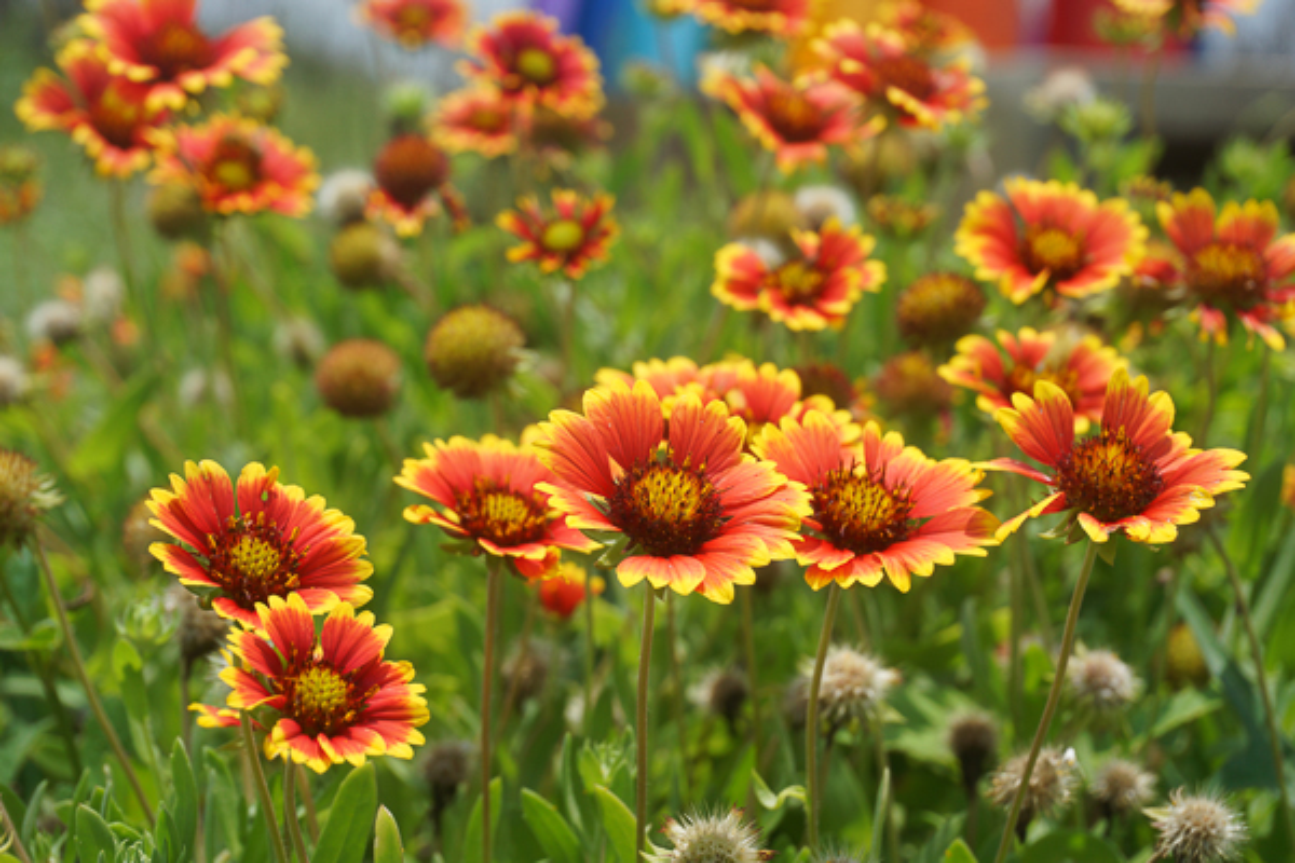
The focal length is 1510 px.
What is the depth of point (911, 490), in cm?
35.4
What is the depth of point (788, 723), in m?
0.444
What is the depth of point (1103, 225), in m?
0.482
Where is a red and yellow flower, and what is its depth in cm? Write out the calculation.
Pixel: (670, 490)
Edges: (549, 421), (788, 555)
Size in the image = sqrt((788 - 549)**2 + (555 - 421)**2) = 274 px
Real size ~ 6.2 cm
Depth = focal length * real size / size in the image = 1510 * 6.2 / 274 = 34.2 cm
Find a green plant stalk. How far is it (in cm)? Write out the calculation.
Pixel: (87, 682)
Edges: (31, 542), (150, 823)
Size in the image = sqrt((150 - 31)**2 + (823 - 542)**2) = 305 px
Real size ~ 7.4 cm
Depth = focal length * real size / size in the image = 1510 * 7.4 / 305 = 36.6 cm
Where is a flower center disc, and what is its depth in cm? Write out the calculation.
Pixel: (665, 508)
Edges: (614, 495), (721, 523)
Size in the image = sqrt((721 - 614)**2 + (523 - 495)**2) = 111 px
Real size ~ 2.5 cm
Depth = focal length * real size / size in the image = 1510 * 2.5 / 111 = 34.0 cm
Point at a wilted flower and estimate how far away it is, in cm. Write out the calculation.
Pixel: (473, 350)
Edges: (428, 370), (521, 331)
Size in the image = sqrt((521 - 428)**2 + (370 - 331)**2) = 101 px
Real size ~ 3.4 cm
Depth = focal length * real size / size in the image = 1510 * 3.4 / 101 = 50.8 cm
